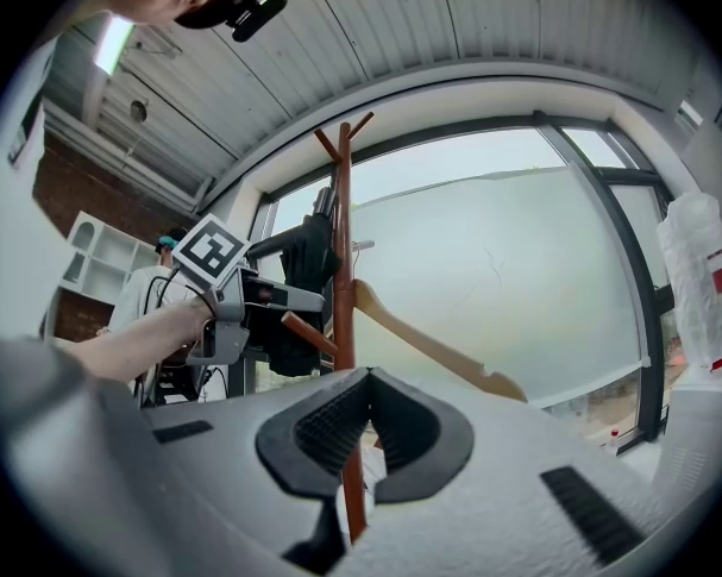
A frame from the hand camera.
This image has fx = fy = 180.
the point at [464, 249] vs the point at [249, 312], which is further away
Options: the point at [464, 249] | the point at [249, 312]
the point at [464, 249]
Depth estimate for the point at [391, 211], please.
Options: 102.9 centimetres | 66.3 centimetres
102.9 centimetres
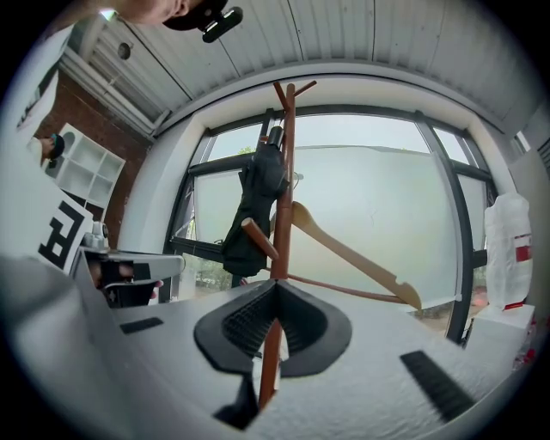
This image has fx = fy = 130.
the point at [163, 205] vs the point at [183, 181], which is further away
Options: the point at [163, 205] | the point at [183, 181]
the point at [183, 181]
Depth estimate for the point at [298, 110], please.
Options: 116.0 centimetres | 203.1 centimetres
116.0 centimetres
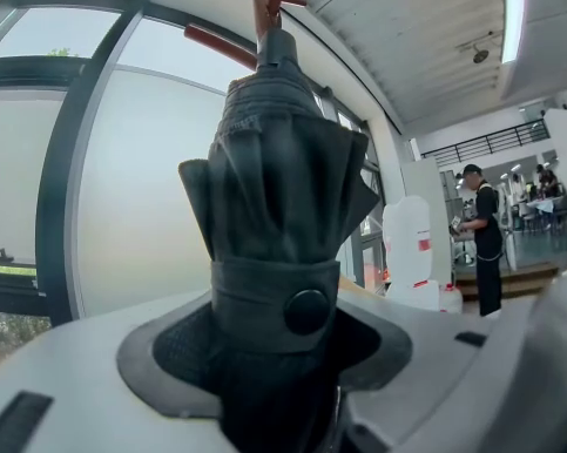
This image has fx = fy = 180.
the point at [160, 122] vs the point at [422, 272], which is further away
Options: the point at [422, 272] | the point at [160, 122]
the point at [422, 272]
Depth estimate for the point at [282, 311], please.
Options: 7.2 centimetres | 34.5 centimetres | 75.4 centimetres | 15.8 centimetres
7.2 centimetres
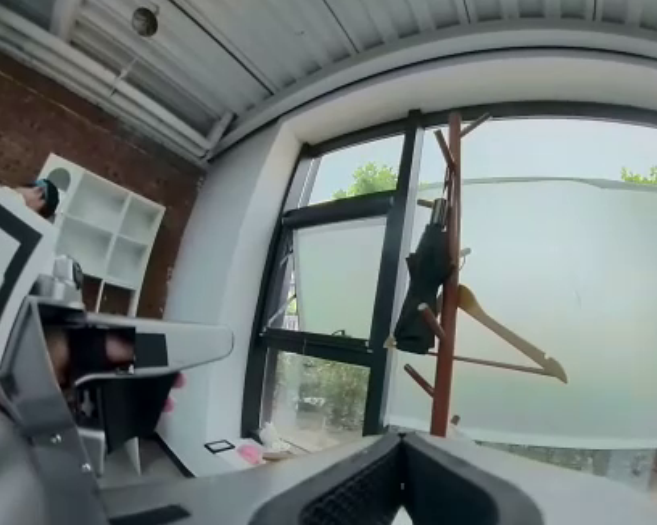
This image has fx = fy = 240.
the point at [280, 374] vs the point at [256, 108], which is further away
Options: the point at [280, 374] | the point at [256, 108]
the point at [256, 108]
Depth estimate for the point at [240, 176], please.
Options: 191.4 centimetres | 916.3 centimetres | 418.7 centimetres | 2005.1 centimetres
191.4 centimetres
